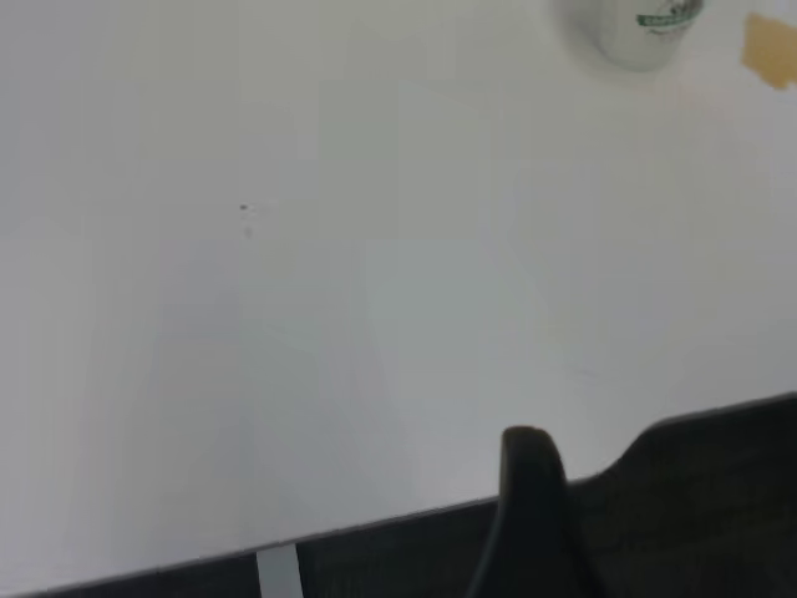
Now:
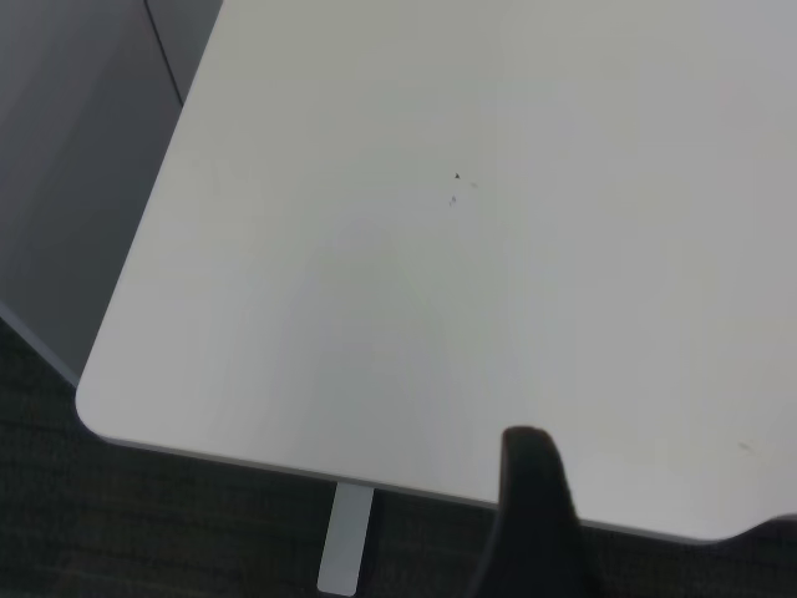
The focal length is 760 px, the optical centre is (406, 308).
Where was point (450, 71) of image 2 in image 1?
[194, 104]
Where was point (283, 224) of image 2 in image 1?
[71, 320]
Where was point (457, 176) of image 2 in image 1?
[243, 206]
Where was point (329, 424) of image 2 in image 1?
[193, 509]
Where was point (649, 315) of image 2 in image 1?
[466, 283]
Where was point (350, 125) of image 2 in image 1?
[108, 191]
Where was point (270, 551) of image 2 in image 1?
out of view
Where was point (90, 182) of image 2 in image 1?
out of view
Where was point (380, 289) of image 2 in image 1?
[199, 351]
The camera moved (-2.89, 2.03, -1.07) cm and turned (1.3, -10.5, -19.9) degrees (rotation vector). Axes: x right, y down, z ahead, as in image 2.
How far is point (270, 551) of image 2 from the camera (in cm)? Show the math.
Same point in image 1: out of view, so can't triangulate
Estimated depth: about 124.1 cm
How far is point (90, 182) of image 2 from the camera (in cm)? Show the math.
Same point in image 1: out of view, so can't triangulate
Estimated depth: about 93.4 cm
